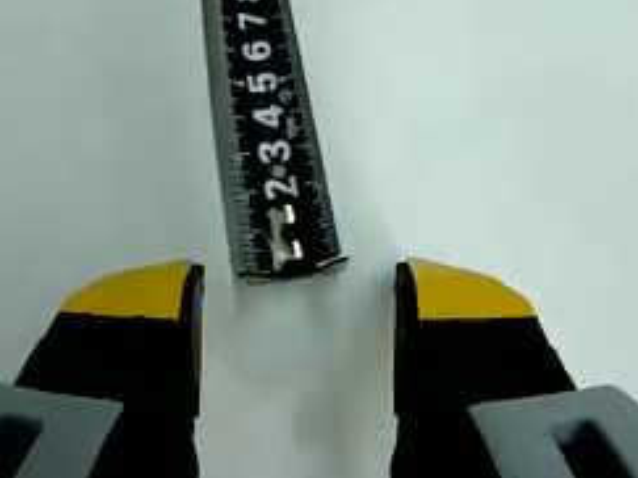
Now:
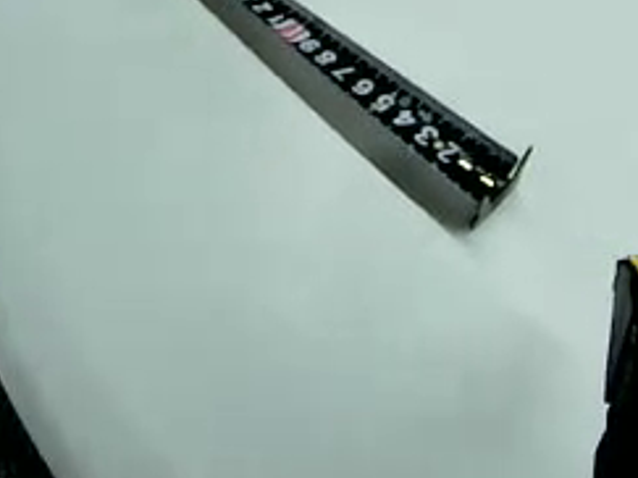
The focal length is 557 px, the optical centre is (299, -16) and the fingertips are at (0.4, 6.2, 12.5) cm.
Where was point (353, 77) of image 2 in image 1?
[256, 32]
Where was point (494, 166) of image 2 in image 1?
[314, 240]
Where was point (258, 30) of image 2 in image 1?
out of view
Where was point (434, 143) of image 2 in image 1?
[276, 166]
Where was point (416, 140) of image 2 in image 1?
[259, 150]
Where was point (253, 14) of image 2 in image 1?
out of view
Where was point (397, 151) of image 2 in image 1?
[232, 149]
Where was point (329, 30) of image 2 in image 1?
out of view
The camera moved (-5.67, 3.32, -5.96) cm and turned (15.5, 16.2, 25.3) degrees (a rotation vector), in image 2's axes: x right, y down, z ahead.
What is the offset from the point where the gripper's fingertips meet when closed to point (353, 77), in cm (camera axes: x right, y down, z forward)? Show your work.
Same point in image 1: (256, 32)
Lens distortion: small
Without the rotation = (256, 32) rotated by (-15.5, -16.2, -25.3) degrees = (150, 249)
Parallax in x = 150 − 353 = -203 px
Pixels from centre = 150 − 299 = -149 px
Depth = (focal length × move right − pixels from centre × move ahead) ÷ parallax = (557 × (-5.67) − (-149) × (-5.96)) ÷ (-203) = (-3158.19 − 888.04) ÷ (-203) = -4046.23 ÷ (-203) = 19.9 cm
Right of the camera = (x − centre x) × depth ÷ focal length = (353 − 299) × 19.9 ÷ 557 = 1.9 cm
Down from the camera = (y − centre y) × depth ÷ focal length = (77 − (-16)) × 19.9 ÷ 557 = 3.3 cm
From the fingertips = (right, down, depth) − fingertips = (1.9, 3.3, 19.9) − (0.4, 6.2, 12.5) = (1.5, -2.9, 7.4) cm
Would the fingertips close on that exact spot? no
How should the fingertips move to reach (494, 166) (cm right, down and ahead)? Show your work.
Same point in image 1: (314, 240)
Lens distortion: large, but it mostly cancels out here
Without the rotation = (314, 240) rotated by (-15.5, -16.2, -25.3) degrees = (314, 449)
Parallax in y = 449 − 166 = 283 px
Pixels from centre = 449 − (-16) = 465 px
Depth = (focal length × move down − pixels from centre × move ahead) ÷ parallax = (557 × 3.32 − 465 × (-5.96)) ÷ 283 = (1849.24 − (-2771.4)) ÷ 283 = 4620.64 ÷ 283 = 16.3 cm
Right of the camera ≈ 6.2 cm
Down from the camera ≈ 5.8 cm
From the fingertips = (right, down, depth) − fingertips = (6.2, 5.8, 16.3) − (0.4, 6.2, 12.5) = (5.8, -0.4, 3.8) cm
Would the fingertips close on that exact spot? no
